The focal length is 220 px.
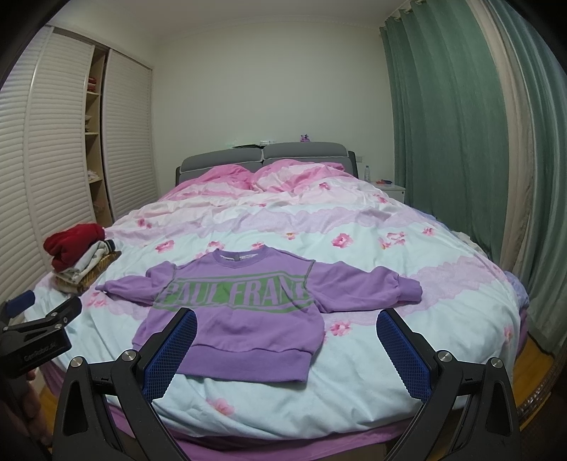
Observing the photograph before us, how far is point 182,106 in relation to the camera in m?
2.014

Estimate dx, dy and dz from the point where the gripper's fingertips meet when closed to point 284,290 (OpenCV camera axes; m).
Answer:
(-0.007, 0.064, 0.329)

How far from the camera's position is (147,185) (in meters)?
2.141

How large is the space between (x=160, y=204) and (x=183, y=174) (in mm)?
1201

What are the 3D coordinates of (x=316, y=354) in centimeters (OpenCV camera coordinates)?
(4.8, 18.1, 32.2)

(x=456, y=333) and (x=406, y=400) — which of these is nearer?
(x=406, y=400)

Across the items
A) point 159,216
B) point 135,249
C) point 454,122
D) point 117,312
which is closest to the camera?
point 117,312

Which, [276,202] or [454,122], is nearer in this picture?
[276,202]

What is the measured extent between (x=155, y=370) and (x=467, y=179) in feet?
6.166

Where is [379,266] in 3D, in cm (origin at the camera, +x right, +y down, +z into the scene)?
(21.8, 5.4, 48.1)

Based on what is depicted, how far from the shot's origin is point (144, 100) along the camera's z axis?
1.747 metres

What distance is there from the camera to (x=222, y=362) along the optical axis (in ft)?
0.967

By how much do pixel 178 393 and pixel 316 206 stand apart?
0.744 meters

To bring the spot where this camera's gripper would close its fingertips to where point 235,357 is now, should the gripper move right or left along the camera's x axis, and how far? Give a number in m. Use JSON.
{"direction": "left", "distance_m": 0.082}

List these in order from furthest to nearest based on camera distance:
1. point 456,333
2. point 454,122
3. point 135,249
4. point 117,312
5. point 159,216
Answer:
point 454,122, point 159,216, point 135,249, point 117,312, point 456,333

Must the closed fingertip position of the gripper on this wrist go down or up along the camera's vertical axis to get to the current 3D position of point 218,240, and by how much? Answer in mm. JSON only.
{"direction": "up", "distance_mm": 46}

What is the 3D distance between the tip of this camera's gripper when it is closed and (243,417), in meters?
0.230

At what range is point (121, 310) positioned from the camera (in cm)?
39.2

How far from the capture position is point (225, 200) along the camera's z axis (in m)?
1.000

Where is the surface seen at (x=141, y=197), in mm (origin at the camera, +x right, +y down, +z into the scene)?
(-1634, -519, 2011)

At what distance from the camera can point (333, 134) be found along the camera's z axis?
7.266 ft

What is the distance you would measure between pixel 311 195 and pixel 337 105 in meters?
1.840

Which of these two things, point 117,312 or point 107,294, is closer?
point 117,312

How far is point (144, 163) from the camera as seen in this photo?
2021 millimetres

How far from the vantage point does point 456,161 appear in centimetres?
125.5

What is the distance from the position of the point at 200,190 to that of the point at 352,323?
1209mm

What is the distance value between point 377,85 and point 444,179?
142.2 cm
